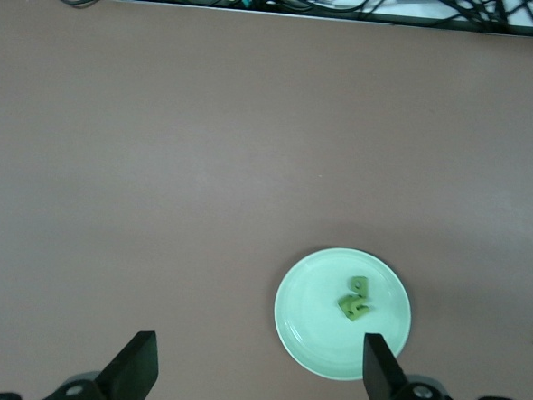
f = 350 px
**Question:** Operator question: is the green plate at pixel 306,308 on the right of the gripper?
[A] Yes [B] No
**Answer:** [A]

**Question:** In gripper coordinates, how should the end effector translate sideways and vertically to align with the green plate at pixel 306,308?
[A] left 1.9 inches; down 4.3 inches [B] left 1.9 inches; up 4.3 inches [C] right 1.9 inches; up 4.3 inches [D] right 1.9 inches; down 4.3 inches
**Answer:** [D]

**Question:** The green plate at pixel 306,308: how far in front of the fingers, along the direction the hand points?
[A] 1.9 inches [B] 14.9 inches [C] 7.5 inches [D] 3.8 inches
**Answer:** [B]

